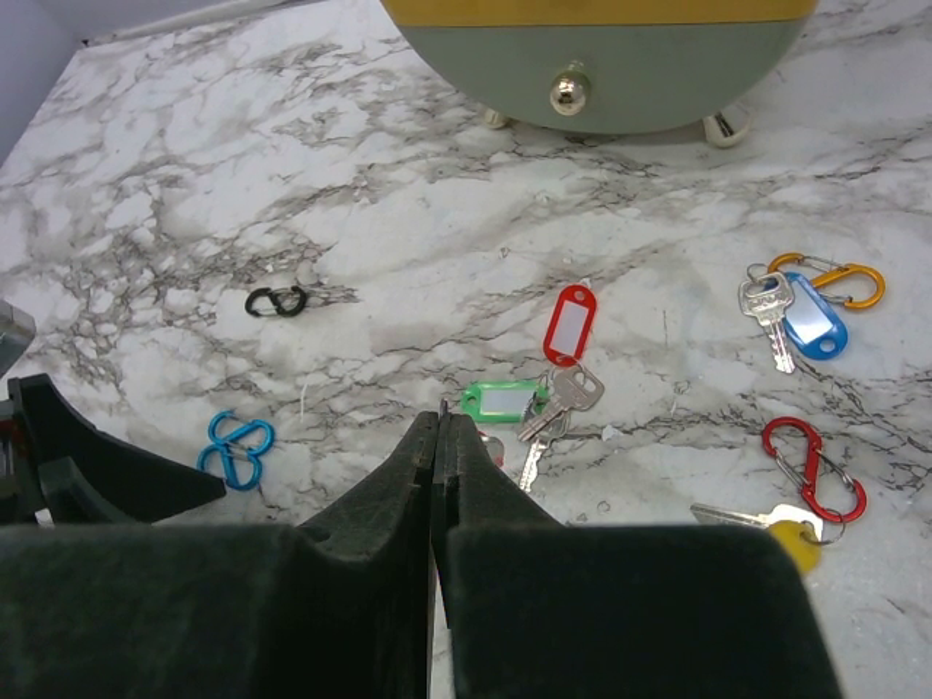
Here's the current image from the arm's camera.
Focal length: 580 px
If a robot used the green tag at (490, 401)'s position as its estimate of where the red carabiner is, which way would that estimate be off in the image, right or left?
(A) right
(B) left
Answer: (B) left
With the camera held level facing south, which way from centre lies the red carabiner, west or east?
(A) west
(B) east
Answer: (A) west
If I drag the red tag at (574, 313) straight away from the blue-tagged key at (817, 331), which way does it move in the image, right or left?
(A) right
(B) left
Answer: (B) left
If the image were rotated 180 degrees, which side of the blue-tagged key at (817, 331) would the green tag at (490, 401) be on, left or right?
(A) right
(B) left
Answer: (A) right
